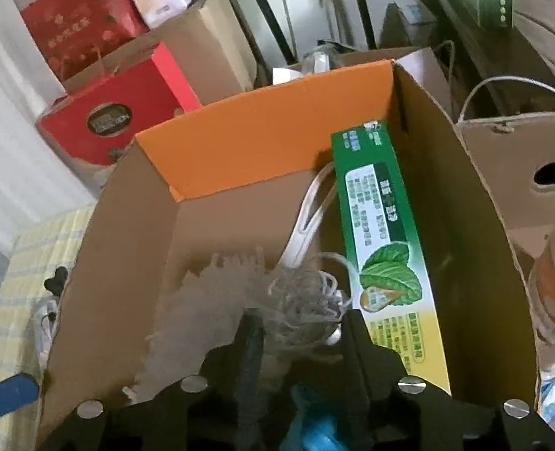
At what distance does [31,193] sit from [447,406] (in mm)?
708

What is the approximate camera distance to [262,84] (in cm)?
83.1

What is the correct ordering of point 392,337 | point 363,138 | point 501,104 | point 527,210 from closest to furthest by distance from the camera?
point 392,337, point 363,138, point 527,210, point 501,104

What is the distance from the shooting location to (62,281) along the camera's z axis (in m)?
0.336

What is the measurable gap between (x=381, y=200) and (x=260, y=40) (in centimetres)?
91.2

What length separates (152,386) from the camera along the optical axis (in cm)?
18.0

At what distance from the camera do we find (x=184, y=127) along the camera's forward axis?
287 millimetres

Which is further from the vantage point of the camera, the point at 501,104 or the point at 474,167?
the point at 501,104

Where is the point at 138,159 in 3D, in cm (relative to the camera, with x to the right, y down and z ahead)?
(-12.9, -6.1, 30.2)

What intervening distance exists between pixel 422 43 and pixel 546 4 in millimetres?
316

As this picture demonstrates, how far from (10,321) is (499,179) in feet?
1.948

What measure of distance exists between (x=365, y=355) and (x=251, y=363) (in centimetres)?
3.2

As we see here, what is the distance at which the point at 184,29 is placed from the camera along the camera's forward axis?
59.2cm

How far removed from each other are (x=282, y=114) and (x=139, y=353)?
0.742 feet

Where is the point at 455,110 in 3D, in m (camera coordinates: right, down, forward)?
(0.334, -0.219, 0.578)

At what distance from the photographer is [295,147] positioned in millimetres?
302

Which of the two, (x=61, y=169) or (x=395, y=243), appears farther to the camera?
(x=61, y=169)

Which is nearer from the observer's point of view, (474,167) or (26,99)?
(474,167)

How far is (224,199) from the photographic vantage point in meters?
0.341

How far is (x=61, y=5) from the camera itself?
505 millimetres

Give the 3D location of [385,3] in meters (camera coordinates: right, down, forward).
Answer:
(0.307, -0.654, 0.847)

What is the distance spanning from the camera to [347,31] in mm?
942

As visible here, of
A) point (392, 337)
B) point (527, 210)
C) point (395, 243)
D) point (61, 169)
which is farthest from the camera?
point (61, 169)
